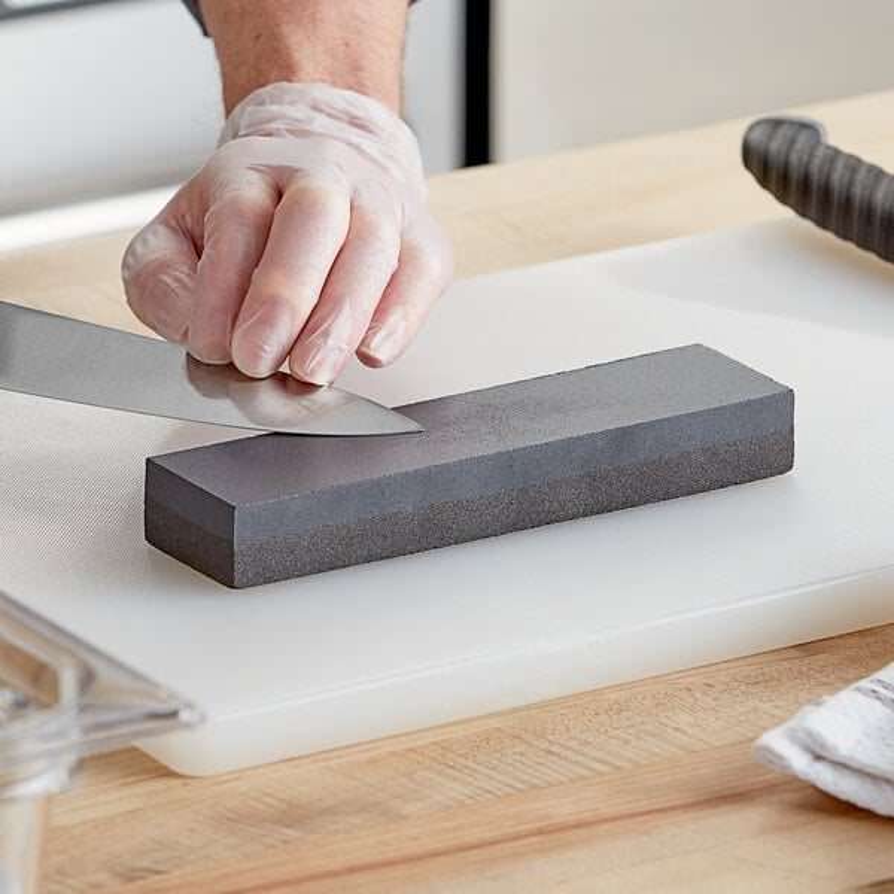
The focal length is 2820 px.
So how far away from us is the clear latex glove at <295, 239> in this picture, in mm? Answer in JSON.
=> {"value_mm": 884}
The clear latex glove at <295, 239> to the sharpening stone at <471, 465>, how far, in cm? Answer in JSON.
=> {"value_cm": 12.0}
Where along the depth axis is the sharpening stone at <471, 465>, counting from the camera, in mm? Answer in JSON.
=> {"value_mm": 804}
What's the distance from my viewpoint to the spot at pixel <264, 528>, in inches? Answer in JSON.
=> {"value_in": 30.7}
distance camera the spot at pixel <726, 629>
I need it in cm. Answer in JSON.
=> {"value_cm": 77.8}
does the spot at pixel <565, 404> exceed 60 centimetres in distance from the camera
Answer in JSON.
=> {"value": true}
